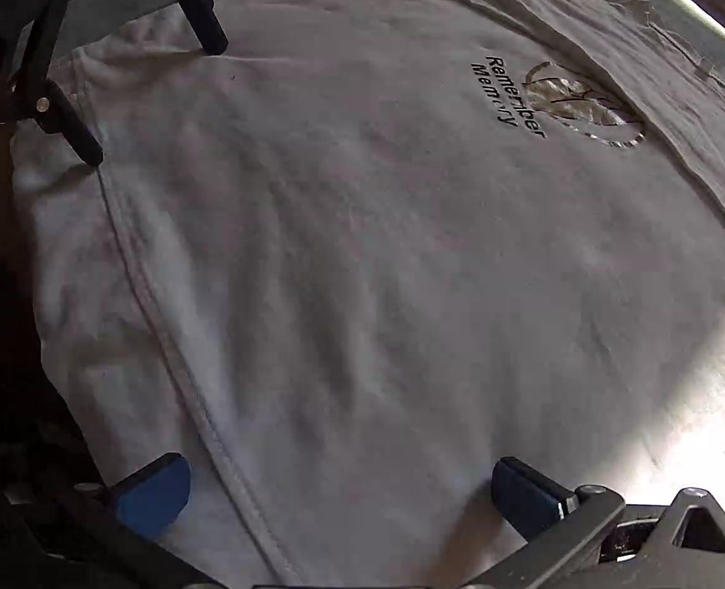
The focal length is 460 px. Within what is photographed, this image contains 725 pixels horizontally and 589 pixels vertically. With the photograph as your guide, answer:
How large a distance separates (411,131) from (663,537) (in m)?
0.204

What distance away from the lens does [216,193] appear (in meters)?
0.206

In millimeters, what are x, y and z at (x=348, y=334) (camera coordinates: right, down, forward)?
(-5, 15, 174)

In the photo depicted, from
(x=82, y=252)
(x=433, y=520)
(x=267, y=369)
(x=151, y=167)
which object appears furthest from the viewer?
(x=151, y=167)

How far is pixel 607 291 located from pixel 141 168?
227 millimetres

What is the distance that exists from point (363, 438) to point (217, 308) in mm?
75

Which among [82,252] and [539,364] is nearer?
[539,364]

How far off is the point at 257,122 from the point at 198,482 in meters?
0.173

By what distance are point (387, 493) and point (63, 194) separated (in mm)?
215

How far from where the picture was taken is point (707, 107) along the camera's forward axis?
0.268 meters

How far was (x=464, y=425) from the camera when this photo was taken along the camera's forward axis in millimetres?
159

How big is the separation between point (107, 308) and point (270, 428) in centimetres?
8.8

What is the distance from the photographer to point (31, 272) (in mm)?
191

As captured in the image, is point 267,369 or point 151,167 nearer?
point 267,369

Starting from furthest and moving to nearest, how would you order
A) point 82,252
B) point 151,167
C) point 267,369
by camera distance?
point 151,167, point 82,252, point 267,369

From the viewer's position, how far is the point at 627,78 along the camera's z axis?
0.880 feet

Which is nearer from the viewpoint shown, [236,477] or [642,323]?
[236,477]

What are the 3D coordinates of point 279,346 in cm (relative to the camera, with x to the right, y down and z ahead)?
(-3.1, 1.9, 17.2)

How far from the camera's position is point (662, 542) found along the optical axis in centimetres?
6.2

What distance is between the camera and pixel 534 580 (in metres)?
0.058

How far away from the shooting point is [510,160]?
0.717ft

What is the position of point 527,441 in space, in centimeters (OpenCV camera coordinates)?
(6.0, 5.1, 15.7)

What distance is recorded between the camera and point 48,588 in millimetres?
45
